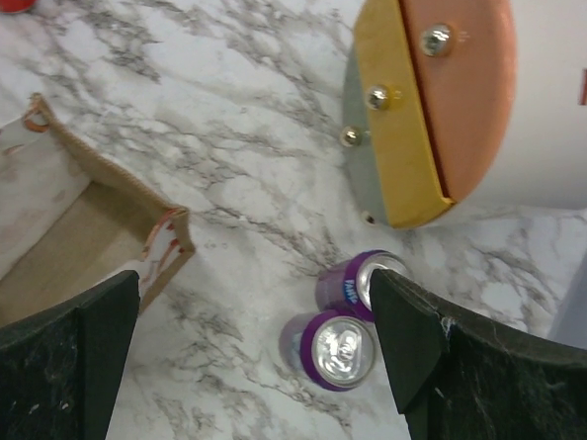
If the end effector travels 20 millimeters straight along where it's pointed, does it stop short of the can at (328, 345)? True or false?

true

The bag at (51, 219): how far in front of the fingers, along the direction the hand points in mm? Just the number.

170

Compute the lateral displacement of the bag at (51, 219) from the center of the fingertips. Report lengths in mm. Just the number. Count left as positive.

+207

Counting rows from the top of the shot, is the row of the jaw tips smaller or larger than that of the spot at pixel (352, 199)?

larger

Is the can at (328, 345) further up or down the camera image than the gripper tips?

down

